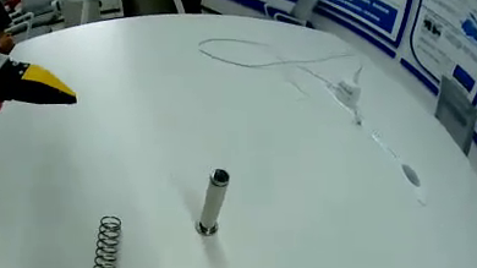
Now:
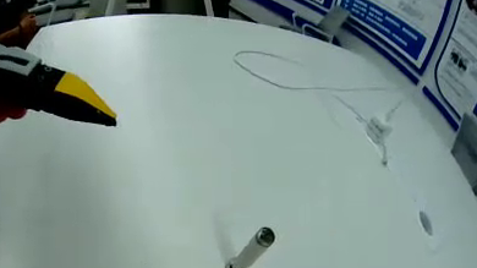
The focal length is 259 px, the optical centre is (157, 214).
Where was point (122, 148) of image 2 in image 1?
[97, 135]
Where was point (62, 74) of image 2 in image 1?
[28, 65]
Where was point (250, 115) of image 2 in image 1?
[214, 93]
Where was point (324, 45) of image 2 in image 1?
[292, 27]
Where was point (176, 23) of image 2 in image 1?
[143, 23]
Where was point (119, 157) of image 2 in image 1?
[91, 141]
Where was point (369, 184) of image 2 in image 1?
[343, 142]
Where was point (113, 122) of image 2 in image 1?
[73, 100]
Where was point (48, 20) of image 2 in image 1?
[24, 38]
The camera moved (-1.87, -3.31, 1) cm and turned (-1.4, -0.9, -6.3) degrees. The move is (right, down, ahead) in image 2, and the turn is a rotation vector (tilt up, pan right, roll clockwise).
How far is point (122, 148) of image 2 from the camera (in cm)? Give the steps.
Same point in image 1: (97, 135)
Lens distortion: too large to triangulate
Depth by eye: about 24.8 cm
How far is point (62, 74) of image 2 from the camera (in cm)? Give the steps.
Same point in image 1: (28, 65)
Lens distortion: too large to triangulate
Depth by eye: about 14.6 cm
